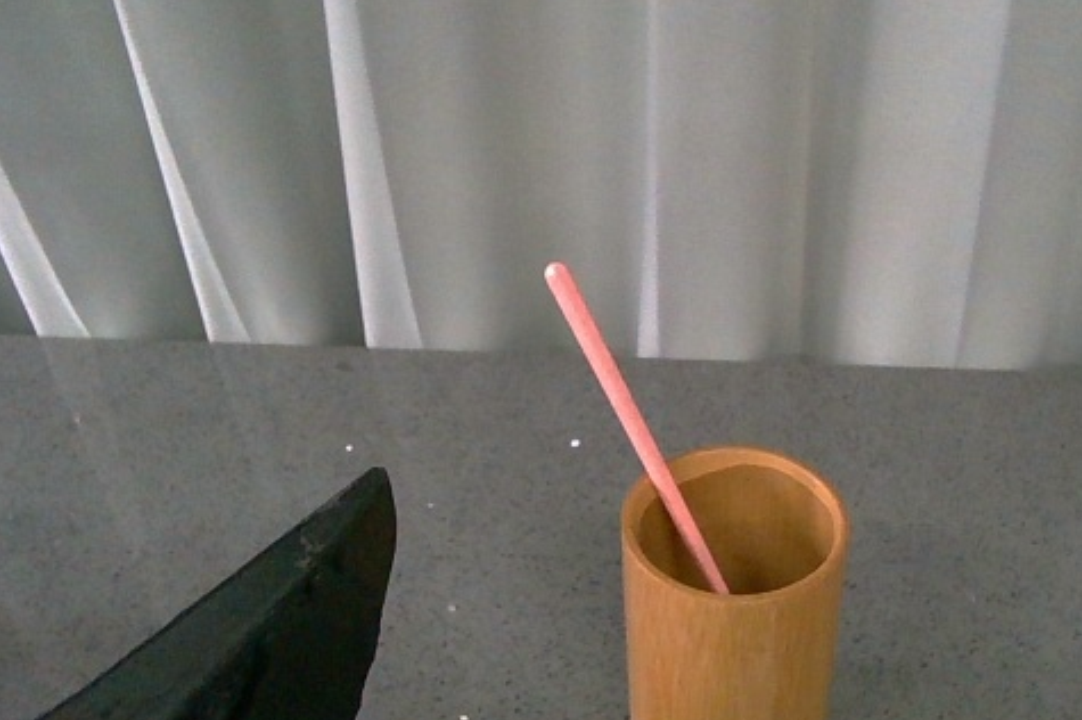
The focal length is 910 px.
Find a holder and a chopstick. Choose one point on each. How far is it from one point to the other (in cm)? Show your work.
Holder: at (732, 634), depth ~ 29.8 cm
Chopstick: at (632, 420), depth ~ 33.5 cm
Gap across the image ~ 7.4 cm
Depth gap = 33.5 - 29.8 = 3.7 cm
Straight-line distance = sqrt(gap across the image**2 + depth gap**2) = sqrt(7.4**2 + 3.7**2) = 8.3 cm
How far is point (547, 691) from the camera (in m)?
0.412
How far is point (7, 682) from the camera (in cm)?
42.2
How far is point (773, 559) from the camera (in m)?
0.369
